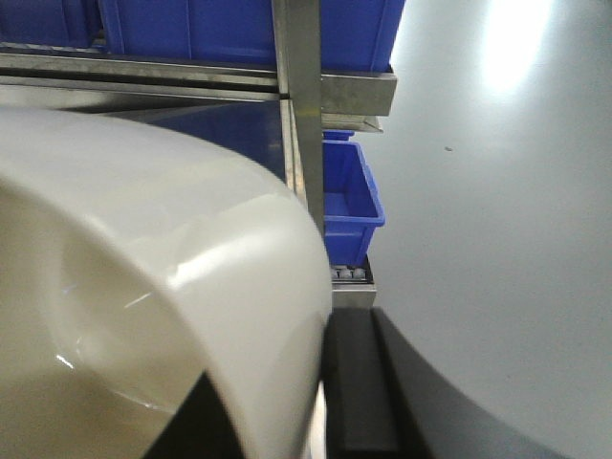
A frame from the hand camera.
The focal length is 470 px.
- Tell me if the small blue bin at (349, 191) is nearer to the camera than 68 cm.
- No.
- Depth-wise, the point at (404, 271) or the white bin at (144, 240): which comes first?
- The white bin at (144, 240).
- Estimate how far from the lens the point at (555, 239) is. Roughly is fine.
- 155 cm.
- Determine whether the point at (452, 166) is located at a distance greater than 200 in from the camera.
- No.
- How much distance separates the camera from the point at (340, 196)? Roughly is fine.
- 150 cm.
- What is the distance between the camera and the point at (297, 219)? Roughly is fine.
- 11 cm.
